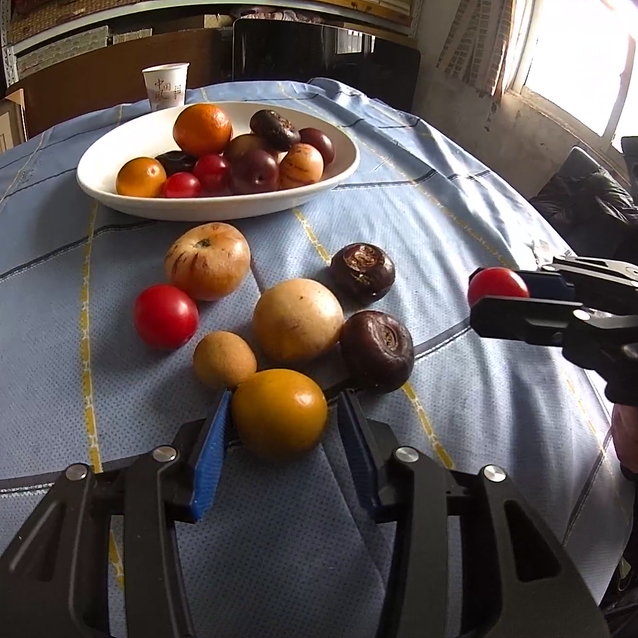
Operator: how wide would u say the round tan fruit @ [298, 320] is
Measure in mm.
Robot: 44
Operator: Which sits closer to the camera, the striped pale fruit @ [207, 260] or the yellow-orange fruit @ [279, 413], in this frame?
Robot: yellow-orange fruit
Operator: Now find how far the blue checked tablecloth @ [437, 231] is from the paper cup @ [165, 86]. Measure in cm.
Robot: 41.6
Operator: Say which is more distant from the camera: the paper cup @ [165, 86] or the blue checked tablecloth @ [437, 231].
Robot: paper cup
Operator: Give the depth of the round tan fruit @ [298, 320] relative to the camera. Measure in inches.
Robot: 5.2
